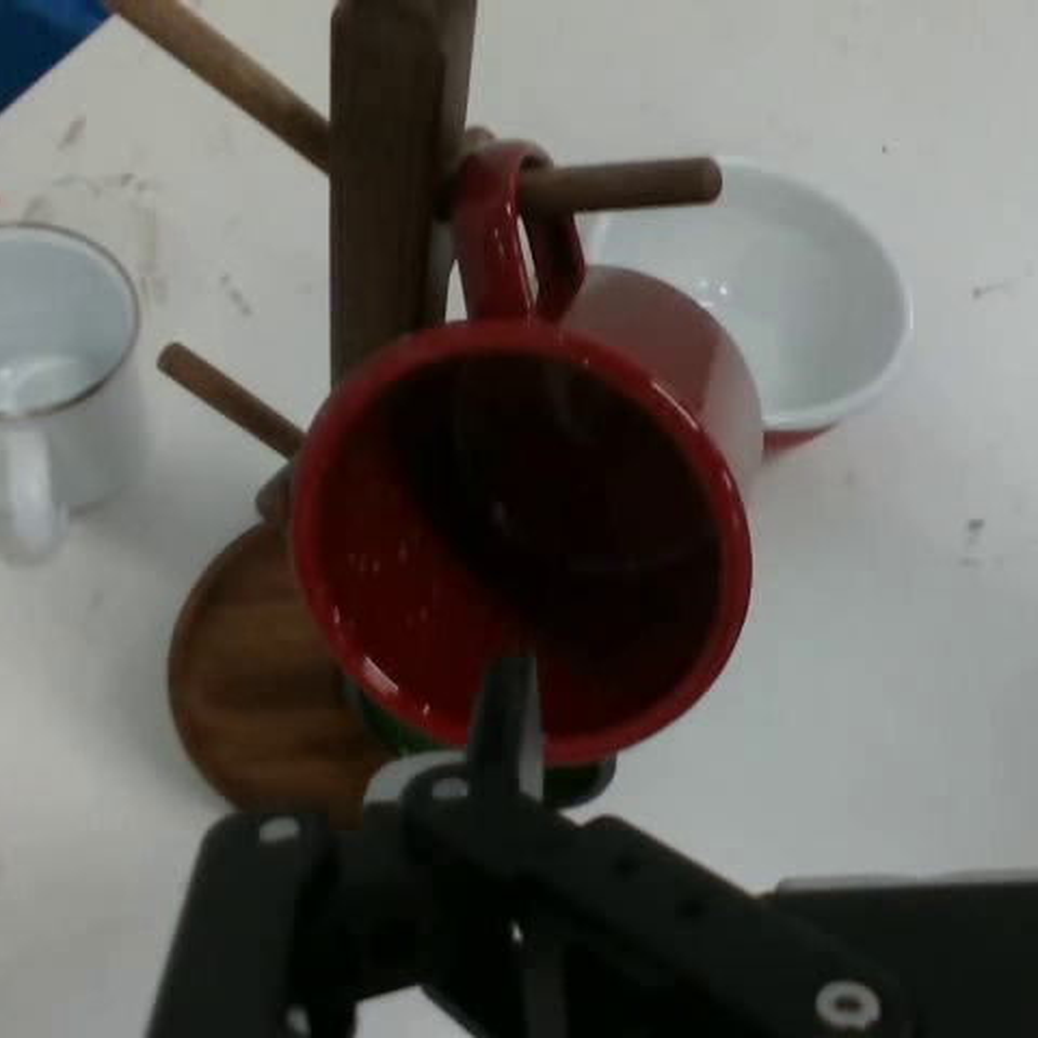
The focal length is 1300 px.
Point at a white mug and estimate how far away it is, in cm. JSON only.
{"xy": [24, 360], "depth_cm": 53.3}
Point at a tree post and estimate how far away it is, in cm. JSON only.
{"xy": [390, 197], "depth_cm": 26.9}
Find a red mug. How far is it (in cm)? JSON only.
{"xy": [528, 554], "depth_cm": 36.1}
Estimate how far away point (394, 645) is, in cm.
30.1
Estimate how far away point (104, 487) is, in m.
0.51
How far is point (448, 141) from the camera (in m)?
0.26
